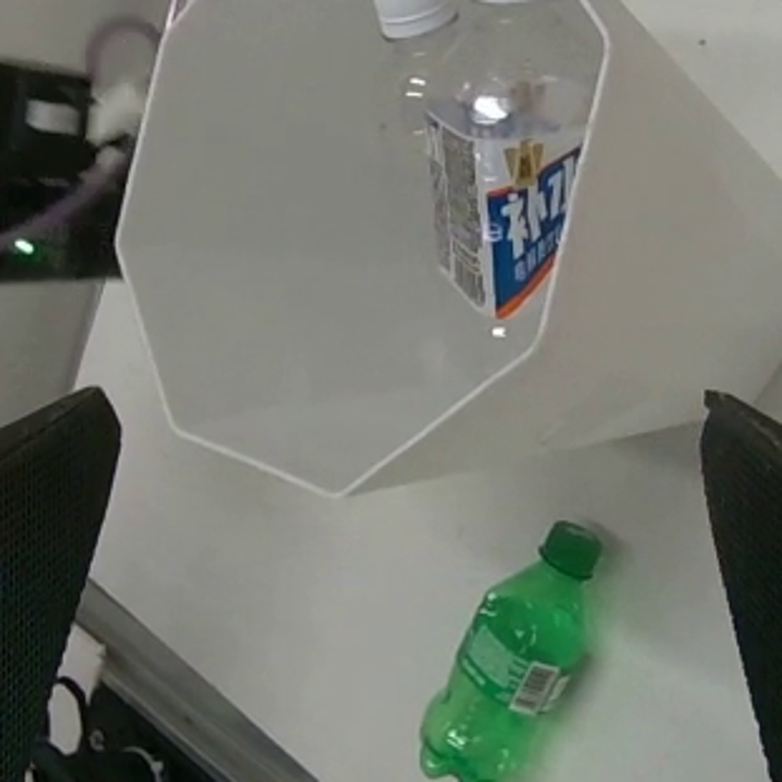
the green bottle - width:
0.059 m
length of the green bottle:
0.158 m
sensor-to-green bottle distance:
0.522 m
